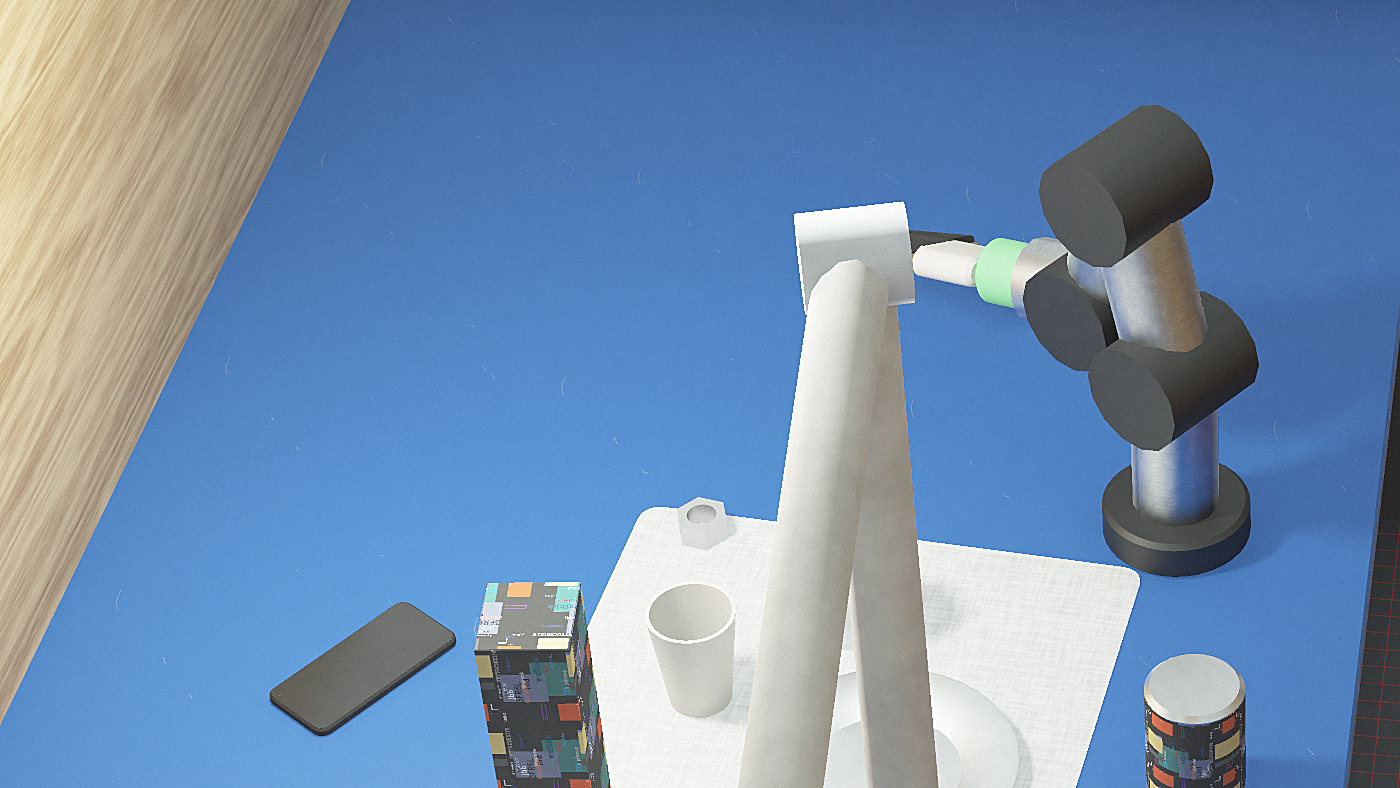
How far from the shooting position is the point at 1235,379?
3.06 metres

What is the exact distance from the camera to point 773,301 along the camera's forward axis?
346.8 centimetres

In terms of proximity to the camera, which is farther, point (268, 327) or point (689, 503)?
point (268, 327)

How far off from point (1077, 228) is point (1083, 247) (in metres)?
0.02

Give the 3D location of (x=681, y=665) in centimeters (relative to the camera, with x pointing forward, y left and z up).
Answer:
(302.4, 1.4, -20.8)

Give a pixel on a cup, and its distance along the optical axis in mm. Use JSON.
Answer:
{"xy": [694, 645], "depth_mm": 3006}

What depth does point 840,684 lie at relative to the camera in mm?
3063

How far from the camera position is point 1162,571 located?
10.296 feet

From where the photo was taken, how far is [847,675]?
3.07 m

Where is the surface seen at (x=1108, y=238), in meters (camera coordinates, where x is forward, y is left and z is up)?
(2.975, -0.308, 0.117)

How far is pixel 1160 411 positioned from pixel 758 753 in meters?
0.97

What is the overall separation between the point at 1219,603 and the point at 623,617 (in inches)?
18.71

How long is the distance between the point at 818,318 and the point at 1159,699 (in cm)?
68.3

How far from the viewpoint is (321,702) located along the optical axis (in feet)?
10.20

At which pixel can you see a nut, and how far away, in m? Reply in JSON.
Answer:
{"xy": [701, 531], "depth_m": 3.207}

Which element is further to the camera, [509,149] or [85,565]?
[509,149]

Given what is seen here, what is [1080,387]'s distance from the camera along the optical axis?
3.34m

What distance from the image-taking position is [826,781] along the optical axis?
299.6cm

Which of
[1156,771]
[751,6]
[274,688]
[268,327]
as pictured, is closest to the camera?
[1156,771]
